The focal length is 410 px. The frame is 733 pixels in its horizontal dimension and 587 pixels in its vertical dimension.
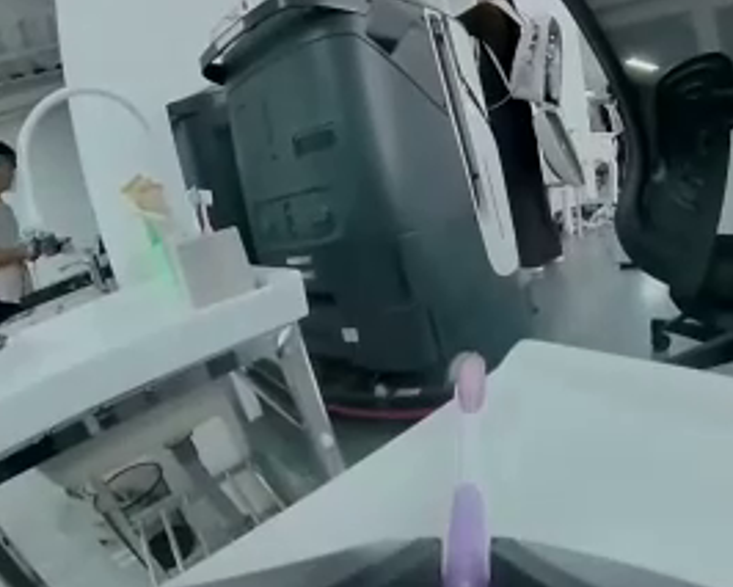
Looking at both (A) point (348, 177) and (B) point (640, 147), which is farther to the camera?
(A) point (348, 177)

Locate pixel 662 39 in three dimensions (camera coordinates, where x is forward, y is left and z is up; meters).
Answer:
(0.452, -0.392, 0.378)

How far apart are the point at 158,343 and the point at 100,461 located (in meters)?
0.184

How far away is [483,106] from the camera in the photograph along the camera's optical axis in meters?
1.122

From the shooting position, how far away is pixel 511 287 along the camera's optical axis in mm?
1189

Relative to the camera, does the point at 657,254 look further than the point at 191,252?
Yes

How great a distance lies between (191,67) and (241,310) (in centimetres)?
164.7

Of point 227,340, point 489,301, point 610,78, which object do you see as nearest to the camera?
point 227,340

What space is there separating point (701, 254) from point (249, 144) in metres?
1.053

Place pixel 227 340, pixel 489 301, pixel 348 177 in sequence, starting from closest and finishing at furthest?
pixel 227 340, pixel 348 177, pixel 489 301

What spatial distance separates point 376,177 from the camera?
0.900 meters

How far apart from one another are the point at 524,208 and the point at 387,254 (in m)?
1.235

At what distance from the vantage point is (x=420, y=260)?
941mm

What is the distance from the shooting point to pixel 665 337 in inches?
38.46

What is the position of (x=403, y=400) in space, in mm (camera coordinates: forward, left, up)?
(993, -85, -261)

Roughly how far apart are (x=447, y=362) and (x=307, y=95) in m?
0.696

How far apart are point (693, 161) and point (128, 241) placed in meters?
1.244

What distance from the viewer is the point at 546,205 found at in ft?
6.466

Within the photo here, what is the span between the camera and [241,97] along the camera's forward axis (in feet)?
3.531

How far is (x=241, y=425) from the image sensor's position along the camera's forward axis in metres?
1.295

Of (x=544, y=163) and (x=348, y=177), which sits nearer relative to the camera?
(x=348, y=177)

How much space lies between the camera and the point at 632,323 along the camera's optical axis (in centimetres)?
118.9

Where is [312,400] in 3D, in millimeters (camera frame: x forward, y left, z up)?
(564, 76, -144)
